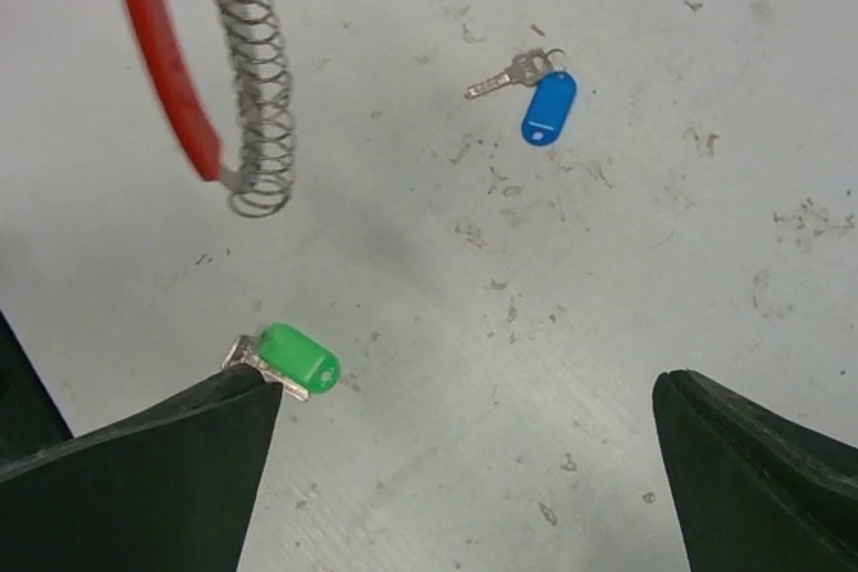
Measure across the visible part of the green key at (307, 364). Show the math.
Physical size ≈ 4.8 cm
Endpoints: (262, 334), (336, 383)
Size in pixels = √((336 - 262)² + (383 - 334)²) = 89 px
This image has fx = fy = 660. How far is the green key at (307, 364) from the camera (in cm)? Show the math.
Distance from the camera = focal length · physical size / size in pixels = 660 · 4.8 / 89 = 35.6 cm
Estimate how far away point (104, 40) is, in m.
0.456
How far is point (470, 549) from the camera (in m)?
0.293
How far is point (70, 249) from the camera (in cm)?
39.1
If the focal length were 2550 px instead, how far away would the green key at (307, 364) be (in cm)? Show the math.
Distance from the camera = focal length · physical size / size in pixels = 2550 · 4.8 / 89 = 137.5 cm
